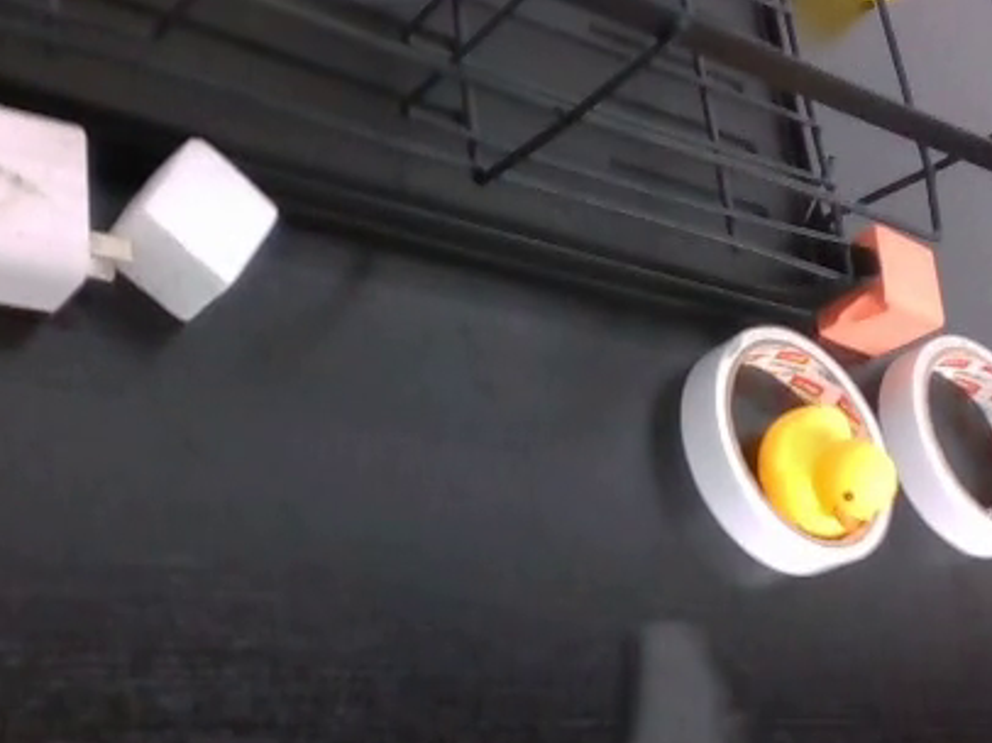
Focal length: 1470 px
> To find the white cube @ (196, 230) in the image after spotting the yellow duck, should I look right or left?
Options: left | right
left
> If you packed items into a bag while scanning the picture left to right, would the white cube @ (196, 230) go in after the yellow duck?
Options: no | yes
no
